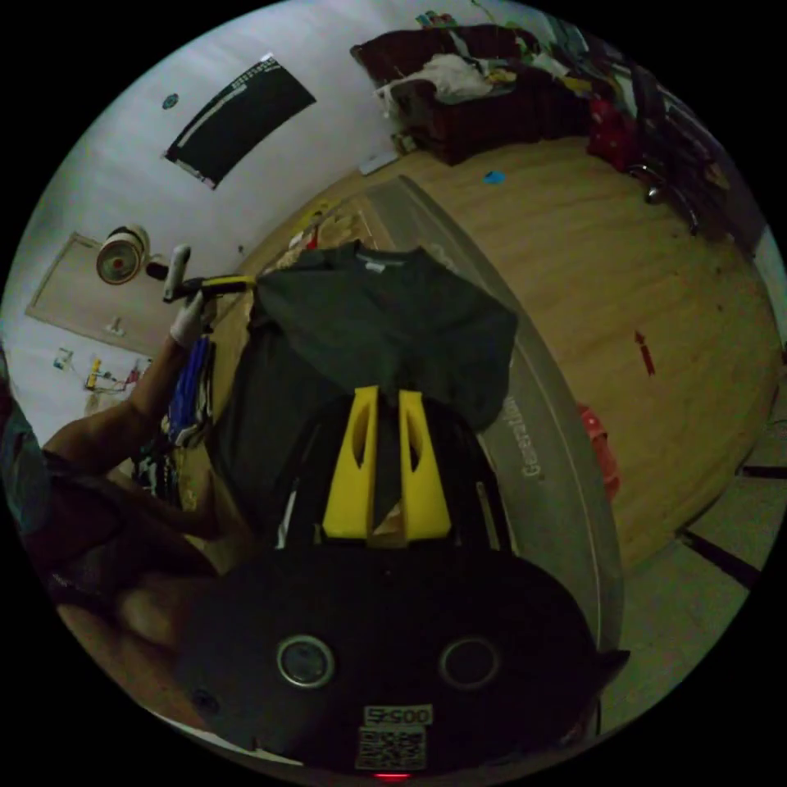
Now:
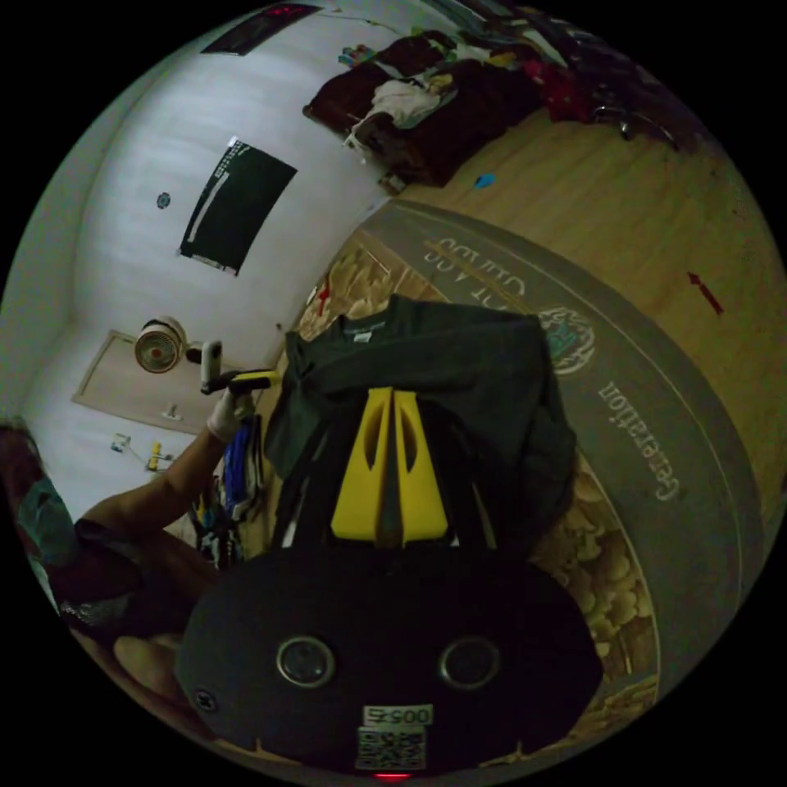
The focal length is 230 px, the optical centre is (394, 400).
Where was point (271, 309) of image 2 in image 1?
[238, 230]
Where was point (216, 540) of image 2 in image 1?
[153, 465]
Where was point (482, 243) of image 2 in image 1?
[462, 261]
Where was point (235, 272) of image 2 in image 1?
[213, 185]
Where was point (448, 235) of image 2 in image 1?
[438, 240]
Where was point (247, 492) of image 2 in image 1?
[195, 417]
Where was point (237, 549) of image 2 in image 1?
[172, 475]
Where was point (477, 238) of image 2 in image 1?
[460, 254]
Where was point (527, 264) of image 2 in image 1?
[487, 293]
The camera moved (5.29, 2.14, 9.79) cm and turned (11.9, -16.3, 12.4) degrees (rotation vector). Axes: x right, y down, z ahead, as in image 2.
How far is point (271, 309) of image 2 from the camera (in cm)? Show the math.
Same point in image 1: (238, 230)
Lens distortion: too large to triangulate
Estimated depth ≈ 208.5 cm
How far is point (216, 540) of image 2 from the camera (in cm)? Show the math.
Same point in image 1: (153, 465)
Lens distortion: too large to triangulate
Estimated depth ≈ 84.0 cm
